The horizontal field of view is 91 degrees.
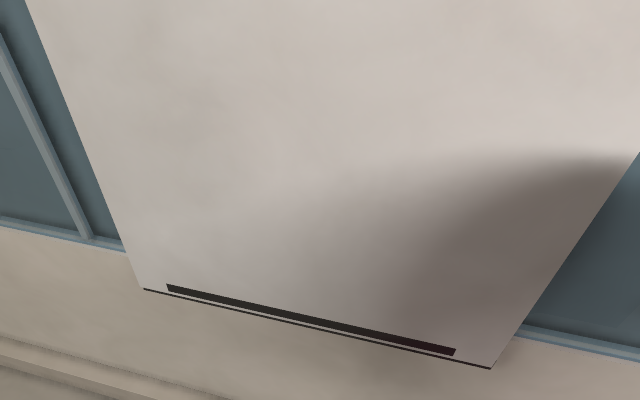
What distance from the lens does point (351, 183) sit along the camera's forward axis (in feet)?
2.029

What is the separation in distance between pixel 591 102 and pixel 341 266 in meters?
0.539

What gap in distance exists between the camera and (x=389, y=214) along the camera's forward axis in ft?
2.096

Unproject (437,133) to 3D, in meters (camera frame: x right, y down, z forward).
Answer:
(0.197, -0.111, 0.530)

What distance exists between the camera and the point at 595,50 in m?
0.424

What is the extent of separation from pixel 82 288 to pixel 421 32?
142.0cm

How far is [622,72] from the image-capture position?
0.431 meters

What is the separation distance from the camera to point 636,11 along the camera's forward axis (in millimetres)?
394

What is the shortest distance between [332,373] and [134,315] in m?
0.797

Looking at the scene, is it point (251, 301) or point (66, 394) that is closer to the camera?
point (251, 301)

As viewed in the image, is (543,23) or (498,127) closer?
(543,23)

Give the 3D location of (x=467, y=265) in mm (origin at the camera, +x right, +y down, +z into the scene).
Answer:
(311, 138, 667)

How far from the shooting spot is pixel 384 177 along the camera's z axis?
59.6 centimetres

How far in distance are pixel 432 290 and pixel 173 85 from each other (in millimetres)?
691

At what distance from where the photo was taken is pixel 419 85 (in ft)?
1.624

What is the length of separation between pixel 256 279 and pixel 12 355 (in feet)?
5.454

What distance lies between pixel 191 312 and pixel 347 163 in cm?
88.1

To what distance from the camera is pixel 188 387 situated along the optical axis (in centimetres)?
150.8

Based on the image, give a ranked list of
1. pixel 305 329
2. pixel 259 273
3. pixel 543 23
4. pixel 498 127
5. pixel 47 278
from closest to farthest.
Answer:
1. pixel 543 23
2. pixel 498 127
3. pixel 259 273
4. pixel 305 329
5. pixel 47 278

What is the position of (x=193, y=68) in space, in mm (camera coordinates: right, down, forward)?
(-224, -233, 560)

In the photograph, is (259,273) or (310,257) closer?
(310,257)

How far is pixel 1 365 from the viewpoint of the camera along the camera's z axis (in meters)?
1.678

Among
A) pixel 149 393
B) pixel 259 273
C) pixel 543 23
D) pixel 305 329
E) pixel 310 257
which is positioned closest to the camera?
pixel 543 23
